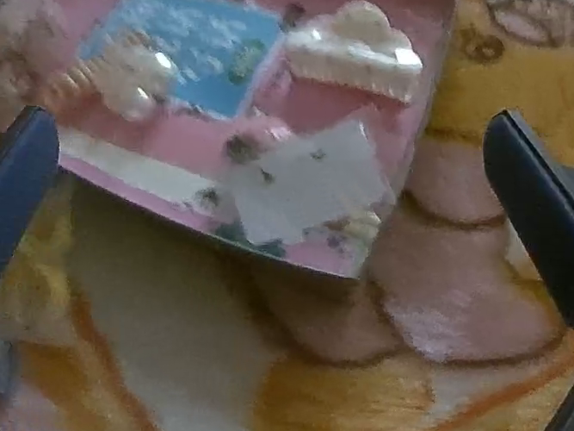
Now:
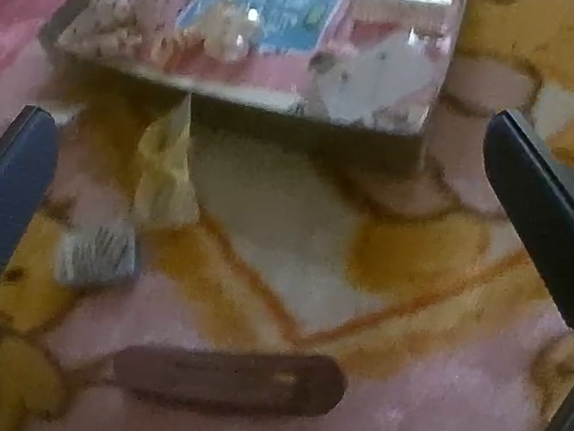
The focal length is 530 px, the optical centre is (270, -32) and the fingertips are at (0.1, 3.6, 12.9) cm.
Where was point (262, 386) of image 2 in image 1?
out of view
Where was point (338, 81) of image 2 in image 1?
[259, 181]
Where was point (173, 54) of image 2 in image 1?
[65, 105]
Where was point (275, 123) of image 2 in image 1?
[175, 229]
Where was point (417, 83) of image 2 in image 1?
[361, 197]
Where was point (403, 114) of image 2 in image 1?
[338, 238]
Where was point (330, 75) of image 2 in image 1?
[250, 170]
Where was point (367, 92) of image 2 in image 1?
[293, 203]
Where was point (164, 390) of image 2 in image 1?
out of view
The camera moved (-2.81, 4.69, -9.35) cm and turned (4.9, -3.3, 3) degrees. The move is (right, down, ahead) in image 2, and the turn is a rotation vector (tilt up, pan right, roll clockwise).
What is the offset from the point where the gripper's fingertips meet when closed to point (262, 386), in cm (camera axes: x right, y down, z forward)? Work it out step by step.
Same point in image 1: out of view, so can't triangulate
Estimated depth: about 18.2 cm
Right of the camera: about -0.3 cm
Down from the camera: about 18.7 cm
Offset = (right, down, depth) - fingertips = (-0.3, 18.7, 18.2) - (0.1, 3.6, 12.9) = (-0.4, 15.1, 5.3) cm
Is that point where the fingertips would close? no
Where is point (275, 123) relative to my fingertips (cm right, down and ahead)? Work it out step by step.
Same point in image 1: (175, 229)
Lens distortion: too large to triangulate
Estimated depth: about 29.9 cm
Right of the camera: about 0.3 cm
Down from the camera: about 9.0 cm
Offset = (right, down, depth) - fingertips = (0.3, 9.0, 29.9) - (0.1, 3.6, 12.9) = (0.2, 5.4, 17.0) cm
Is that point where the fingertips would close? no
